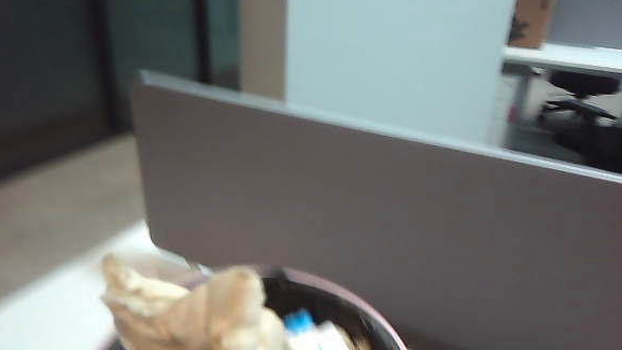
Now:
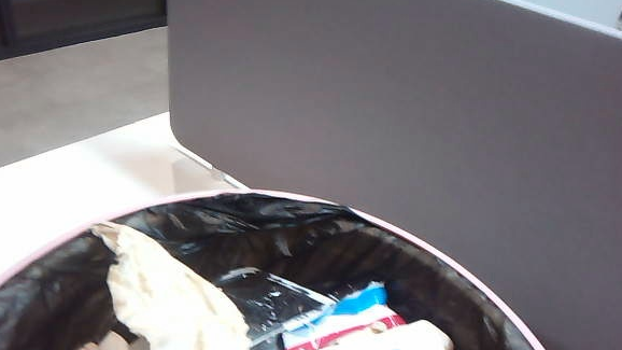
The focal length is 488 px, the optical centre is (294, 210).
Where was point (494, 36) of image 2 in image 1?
[360, 151]
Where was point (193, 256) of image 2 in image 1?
hidden
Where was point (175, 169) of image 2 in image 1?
[160, 272]
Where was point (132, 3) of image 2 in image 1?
[83, 127]
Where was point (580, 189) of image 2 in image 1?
[435, 234]
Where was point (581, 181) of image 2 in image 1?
[435, 230]
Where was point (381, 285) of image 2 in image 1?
[310, 315]
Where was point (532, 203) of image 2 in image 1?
[412, 248]
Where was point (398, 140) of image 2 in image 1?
[320, 222]
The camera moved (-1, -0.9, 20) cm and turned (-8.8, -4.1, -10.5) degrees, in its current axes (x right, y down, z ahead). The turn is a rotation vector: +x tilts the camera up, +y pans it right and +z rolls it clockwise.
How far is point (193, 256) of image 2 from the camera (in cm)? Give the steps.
In image 1: hidden, so can't triangulate
Estimated depth ≈ 25.7 cm
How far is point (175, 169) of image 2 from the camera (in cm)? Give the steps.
In image 1: (160, 272)
Lens distortion: small
Corrected for the turn = (160, 272) rotated by (8.8, 4.1, 10.5) degrees = (195, 175)
Parallax in x = 195 - 175 = 20 px
Pixels from centre = 195 - 294 = -99 px
Depth = (focal length · move right - pixels from centre · move ahead) / parallax = (488 · (-1) - (-99) · 20) / 20 = (-488 - (-1980)) / 20 = 1492 / 20 = 74.6 cm
